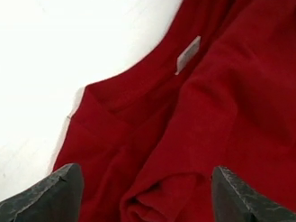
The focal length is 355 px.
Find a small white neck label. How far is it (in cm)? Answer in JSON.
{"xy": [188, 54], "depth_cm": 26.6}
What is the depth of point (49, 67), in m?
0.266
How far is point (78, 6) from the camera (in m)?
0.278
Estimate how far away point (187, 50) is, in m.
0.262
